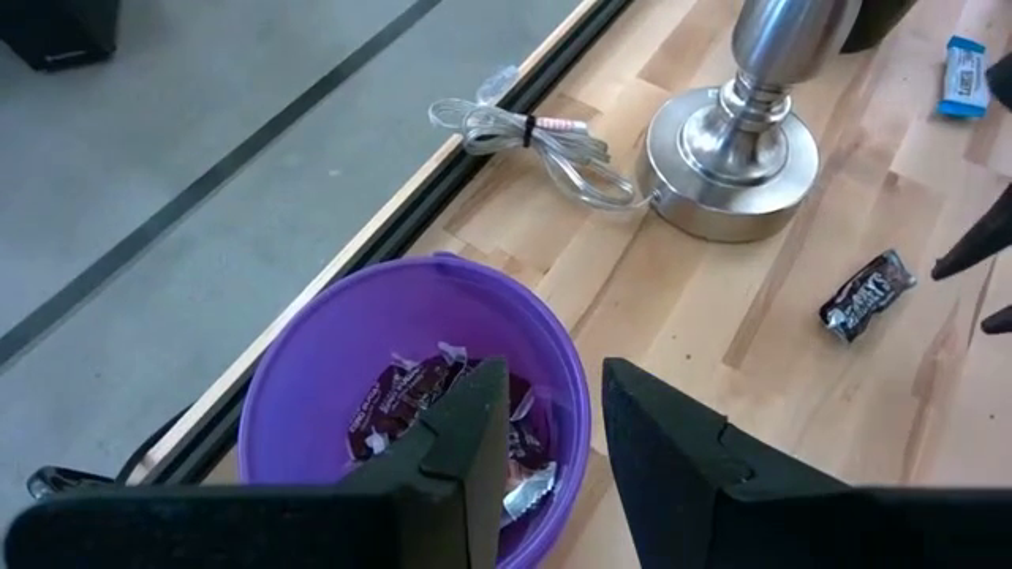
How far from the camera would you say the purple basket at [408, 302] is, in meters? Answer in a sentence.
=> The purple basket at [408, 302] lies at roughly 0.267 meters from the camera.
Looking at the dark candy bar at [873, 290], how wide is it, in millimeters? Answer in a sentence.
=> The true width of the dark candy bar at [873, 290] is 28 millimeters.
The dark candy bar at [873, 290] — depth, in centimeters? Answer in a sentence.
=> The dark candy bar at [873, 290] appears at a camera distance of 34.0 centimeters.
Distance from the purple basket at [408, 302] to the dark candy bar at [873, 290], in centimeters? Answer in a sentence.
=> The real-world distance between the dark candy bar at [873, 290] and the purple basket at [408, 302] is approximately 30.6 centimeters.
